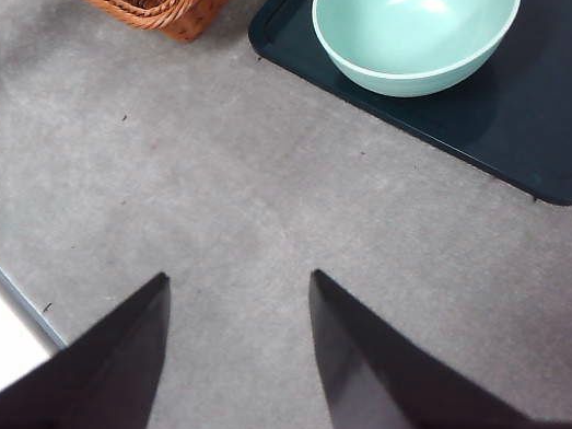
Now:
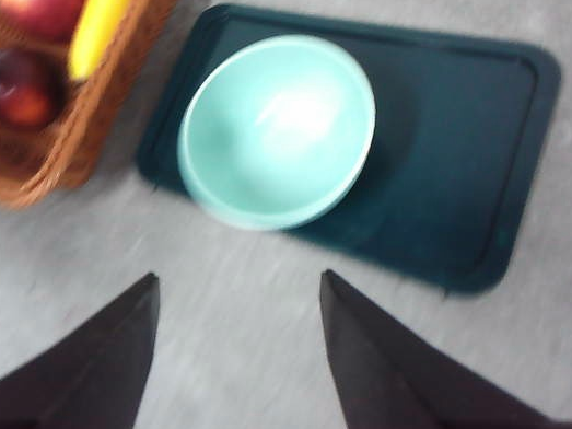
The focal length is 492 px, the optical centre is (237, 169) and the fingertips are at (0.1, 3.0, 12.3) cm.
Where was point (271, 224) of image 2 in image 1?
[381, 84]
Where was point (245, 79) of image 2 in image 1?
out of view
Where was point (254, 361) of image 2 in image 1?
[325, 217]
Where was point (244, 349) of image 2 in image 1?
[317, 206]
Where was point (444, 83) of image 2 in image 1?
out of view
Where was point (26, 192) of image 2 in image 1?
[150, 16]
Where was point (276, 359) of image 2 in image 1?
[347, 220]
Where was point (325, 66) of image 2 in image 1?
out of view
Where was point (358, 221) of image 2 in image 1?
[464, 118]
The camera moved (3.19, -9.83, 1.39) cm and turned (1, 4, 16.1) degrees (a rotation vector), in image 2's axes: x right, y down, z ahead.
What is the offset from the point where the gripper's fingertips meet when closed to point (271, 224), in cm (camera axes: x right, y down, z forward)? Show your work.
Same point in image 1: (381, 84)
Lens distortion: small
With the camera's turn undone = (381, 84) rotated by (-1, -4, -16.1) degrees = (317, 63)
Parallax in y = 63 − 224 = -161 px
Pixels from centre = 63 − 169 = -106 px
Depth = (focal length × move down − pixels from centre × move ahead) / parallax = (492 × (-9.83) − (-106) × 1.39) / (-161) = (-4836.36 − (-147.34)) / (-161) = -4689.02 / (-161) = 29.1 cm
Right of the camera = (x − centre x) × depth / focal length = (271 − 237) × 29.1 / 492 = 2.0 cm
Down from the camera = (y − centre y) × depth / focal length = (224 − 169) × 29.1 / 492 = 3.3 cm
Offset = (right, down, depth) − fingertips = (2.0, 3.3, 29.1) − (0.1, 3.0, 12.3) = (1.9, 0.3, 16.8) cm
Between the fingers? no
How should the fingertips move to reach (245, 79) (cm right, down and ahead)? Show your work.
Same point in image 1: out of view, so can't triangulate
Depth by eye ≈ 33.9 cm
Right of the camera = (x − centre x) × depth / focal length = (245 − 237) × 33.9 / 492 = 0.6 cm
Down from the camera = (y − centre y) × depth / focal length = (79 − 169) × 33.9 / 492 = -6.2 cm
Offset = (right, down, depth) − fingertips = (0.6, -6.2, 33.9) − (0.1, 3.0, 12.3) = (0.5, -9.2, 21.6) cm
Between the fingers? no
